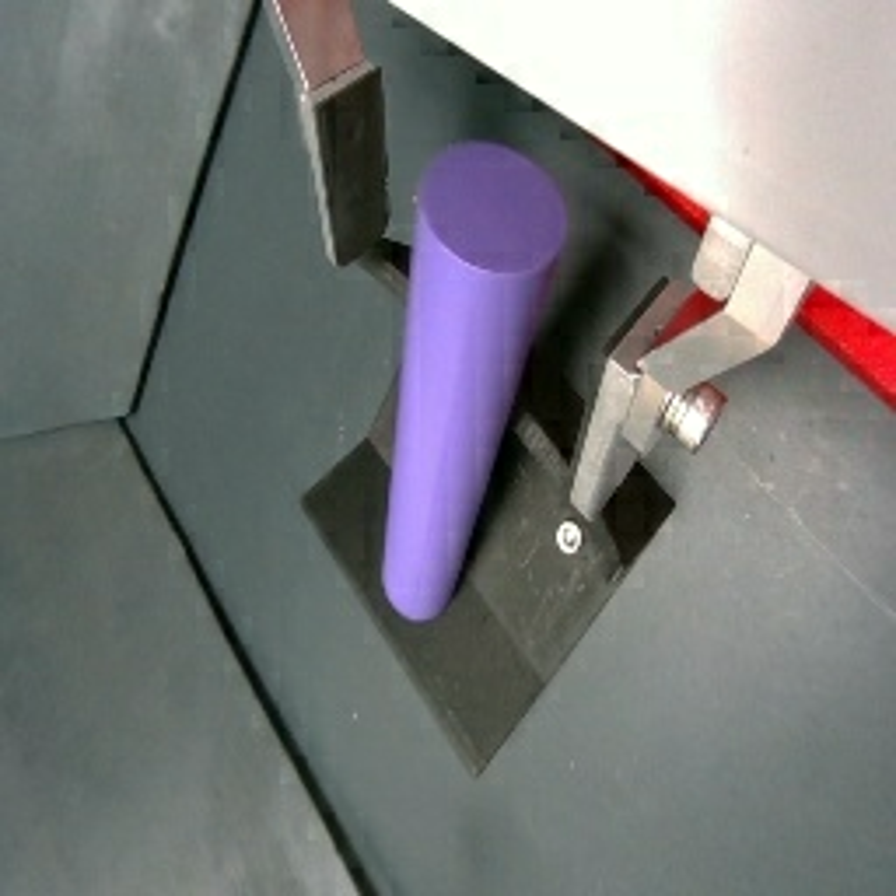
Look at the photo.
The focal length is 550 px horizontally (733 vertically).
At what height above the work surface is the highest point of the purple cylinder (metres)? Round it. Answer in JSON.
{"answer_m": 0.12}
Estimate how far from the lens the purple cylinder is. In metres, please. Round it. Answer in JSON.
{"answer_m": 0.11}
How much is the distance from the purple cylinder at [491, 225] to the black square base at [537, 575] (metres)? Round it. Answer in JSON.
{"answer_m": 0.14}
